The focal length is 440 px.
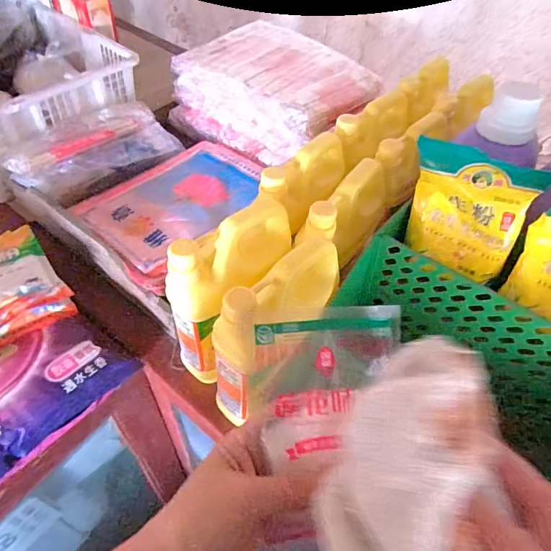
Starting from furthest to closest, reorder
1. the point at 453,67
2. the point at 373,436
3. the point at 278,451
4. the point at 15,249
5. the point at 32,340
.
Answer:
1. the point at 453,67
2. the point at 15,249
3. the point at 32,340
4. the point at 278,451
5. the point at 373,436

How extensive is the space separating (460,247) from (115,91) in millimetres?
651

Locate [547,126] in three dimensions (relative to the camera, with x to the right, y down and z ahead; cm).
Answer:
(68.7, -37.6, 109.9)

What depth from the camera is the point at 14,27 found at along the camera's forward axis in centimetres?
85.0

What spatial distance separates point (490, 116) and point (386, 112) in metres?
0.161

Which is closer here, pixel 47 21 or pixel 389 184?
pixel 389 184

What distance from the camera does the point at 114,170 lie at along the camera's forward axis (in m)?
0.745

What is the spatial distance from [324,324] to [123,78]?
0.678 meters

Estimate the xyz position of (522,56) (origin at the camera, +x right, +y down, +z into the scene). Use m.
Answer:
(0.618, -0.547, 1.089)

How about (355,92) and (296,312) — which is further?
(355,92)

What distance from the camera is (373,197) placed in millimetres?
539

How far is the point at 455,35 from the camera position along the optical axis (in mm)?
1156

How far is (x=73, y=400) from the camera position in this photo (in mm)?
500

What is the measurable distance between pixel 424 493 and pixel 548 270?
1.104 ft

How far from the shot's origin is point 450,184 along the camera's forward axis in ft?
1.397

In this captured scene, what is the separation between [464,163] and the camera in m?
0.413

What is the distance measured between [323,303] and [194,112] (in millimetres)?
544

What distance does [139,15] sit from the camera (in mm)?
1634

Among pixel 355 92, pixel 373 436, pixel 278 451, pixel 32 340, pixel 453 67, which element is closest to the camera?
pixel 373 436

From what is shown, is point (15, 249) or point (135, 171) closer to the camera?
point (15, 249)

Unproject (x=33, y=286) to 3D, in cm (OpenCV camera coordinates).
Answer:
(-29.5, 1.4, 53.1)

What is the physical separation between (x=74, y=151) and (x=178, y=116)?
0.229 meters

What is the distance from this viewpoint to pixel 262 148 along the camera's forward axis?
76.6 cm
